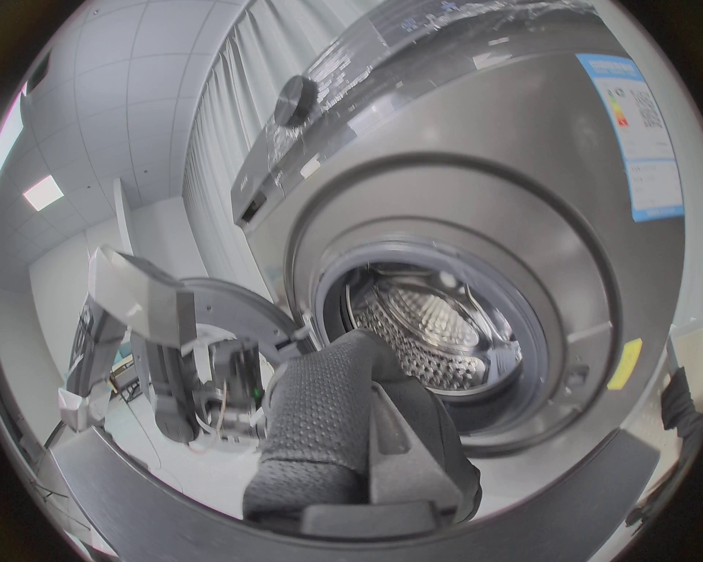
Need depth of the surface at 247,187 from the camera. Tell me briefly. The surface at 247,187 lies at roughly 0.282 metres from the camera.
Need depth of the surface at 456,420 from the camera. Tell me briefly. The surface at 456,420 lies at roughly 0.231 metres from the camera.
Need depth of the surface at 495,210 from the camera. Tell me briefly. The surface at 495,210 lies at roughly 0.108 metres from the camera.
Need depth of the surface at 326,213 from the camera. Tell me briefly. The surface at 326,213 lies at roughly 0.212 metres from the camera.
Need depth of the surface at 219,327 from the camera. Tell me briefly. The surface at 219,327 lies at roughly 0.296 metres from the camera.
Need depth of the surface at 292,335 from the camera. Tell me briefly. The surface at 292,335 lies at roughly 0.336 metres from the camera.
